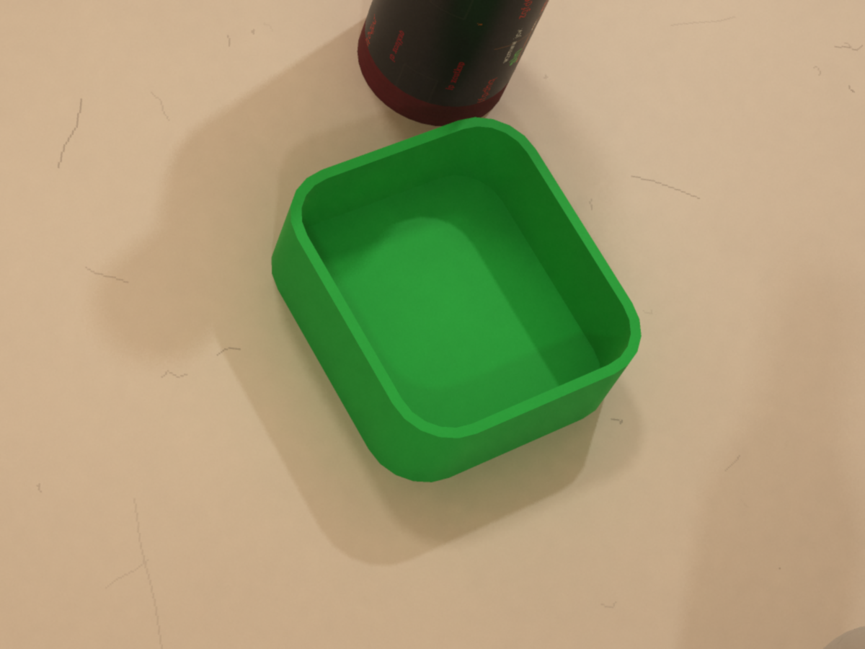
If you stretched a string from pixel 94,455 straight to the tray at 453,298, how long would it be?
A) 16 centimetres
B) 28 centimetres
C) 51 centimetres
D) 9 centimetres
A
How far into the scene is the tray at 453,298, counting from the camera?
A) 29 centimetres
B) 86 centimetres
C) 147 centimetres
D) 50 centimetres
B
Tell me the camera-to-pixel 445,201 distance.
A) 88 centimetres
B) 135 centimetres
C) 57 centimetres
A
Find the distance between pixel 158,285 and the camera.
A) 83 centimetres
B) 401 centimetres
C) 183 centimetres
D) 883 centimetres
A
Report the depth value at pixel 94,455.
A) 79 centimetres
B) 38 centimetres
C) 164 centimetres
A
